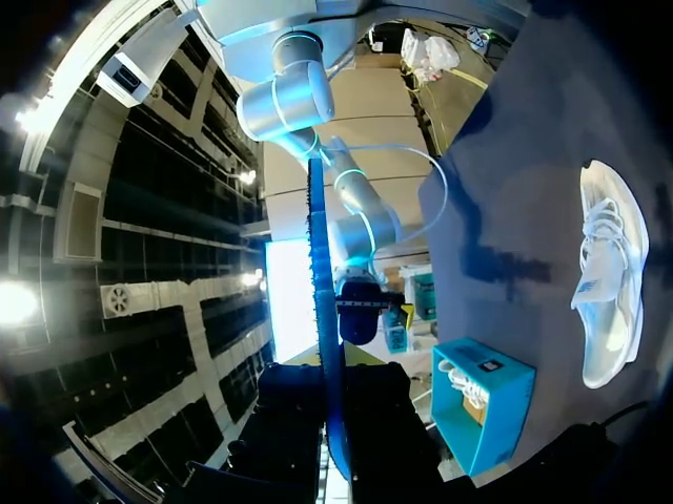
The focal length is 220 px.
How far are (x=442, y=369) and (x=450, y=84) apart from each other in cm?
219.4

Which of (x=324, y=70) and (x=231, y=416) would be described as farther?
(x=231, y=416)

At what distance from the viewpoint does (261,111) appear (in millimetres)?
322

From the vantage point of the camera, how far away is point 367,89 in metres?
2.105

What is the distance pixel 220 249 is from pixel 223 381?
3525 mm

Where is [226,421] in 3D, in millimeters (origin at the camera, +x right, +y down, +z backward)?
(-2835, 4325, -4136)

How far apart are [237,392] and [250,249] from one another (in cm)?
436.1

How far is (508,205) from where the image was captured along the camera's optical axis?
1.260 feet

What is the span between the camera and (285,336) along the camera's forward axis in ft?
5.731

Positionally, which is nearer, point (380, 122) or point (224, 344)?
point (380, 122)

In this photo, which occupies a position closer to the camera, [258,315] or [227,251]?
[227,251]

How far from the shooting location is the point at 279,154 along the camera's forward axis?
2.171 meters

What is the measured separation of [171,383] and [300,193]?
14.650ft

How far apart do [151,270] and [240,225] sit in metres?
3.297

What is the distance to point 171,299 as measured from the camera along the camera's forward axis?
3652mm

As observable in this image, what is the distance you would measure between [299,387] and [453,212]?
2.524ft

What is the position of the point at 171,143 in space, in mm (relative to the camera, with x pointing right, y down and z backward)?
(-3689, -2590, -3540)

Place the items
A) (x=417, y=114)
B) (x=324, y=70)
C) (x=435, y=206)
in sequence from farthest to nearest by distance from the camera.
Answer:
(x=417, y=114), (x=435, y=206), (x=324, y=70)

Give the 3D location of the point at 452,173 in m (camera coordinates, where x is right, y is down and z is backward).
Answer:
(0.391, -0.277, -0.625)

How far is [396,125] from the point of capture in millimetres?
2117

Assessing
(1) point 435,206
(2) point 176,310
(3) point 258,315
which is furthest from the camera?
(3) point 258,315

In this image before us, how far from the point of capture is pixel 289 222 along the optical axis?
2.176 m

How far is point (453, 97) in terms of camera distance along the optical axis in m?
1.396
